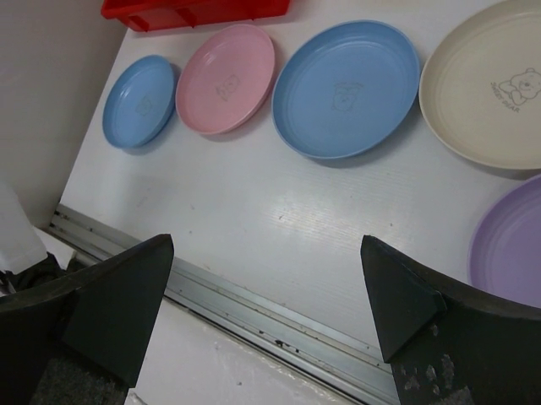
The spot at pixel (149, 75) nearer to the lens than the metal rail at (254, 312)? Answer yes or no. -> No.
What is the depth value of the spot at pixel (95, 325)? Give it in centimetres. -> Depth: 8.7 cm.
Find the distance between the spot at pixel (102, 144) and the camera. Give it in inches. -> 27.6 in from the camera.
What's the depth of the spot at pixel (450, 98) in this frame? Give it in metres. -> Its depth is about 0.383 m.
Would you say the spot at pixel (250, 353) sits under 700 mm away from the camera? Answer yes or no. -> Yes.
